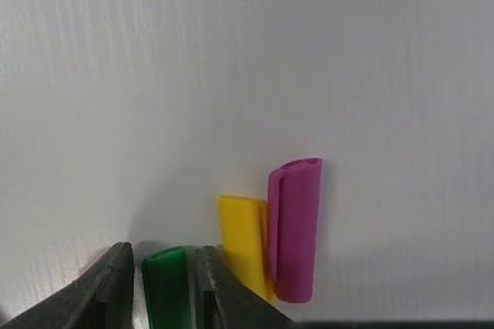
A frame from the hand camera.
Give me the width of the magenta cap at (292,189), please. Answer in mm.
Probably around 13 mm.
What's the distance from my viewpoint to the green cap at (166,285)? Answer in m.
Roughly 0.145 m.
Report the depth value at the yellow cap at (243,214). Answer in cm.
The yellow cap at (243,214) sits about 13.8 cm away.
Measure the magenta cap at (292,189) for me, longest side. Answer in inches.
Looks like 1.6 in.
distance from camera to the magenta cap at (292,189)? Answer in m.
Looks like 0.136 m.
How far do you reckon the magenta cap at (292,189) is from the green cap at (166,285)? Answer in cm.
approx 4.6 cm
